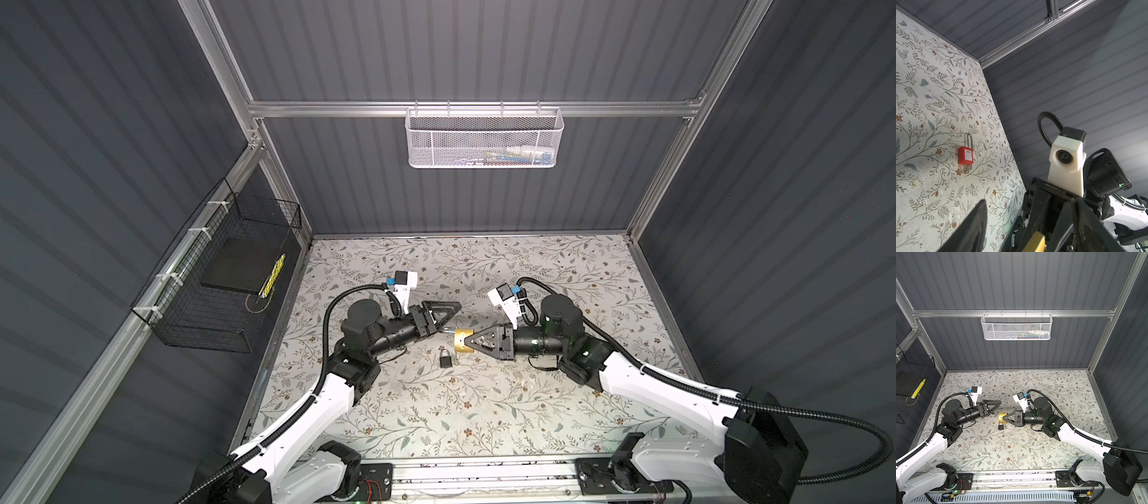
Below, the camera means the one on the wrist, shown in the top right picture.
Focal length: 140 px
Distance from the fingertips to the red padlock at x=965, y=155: 361 mm.
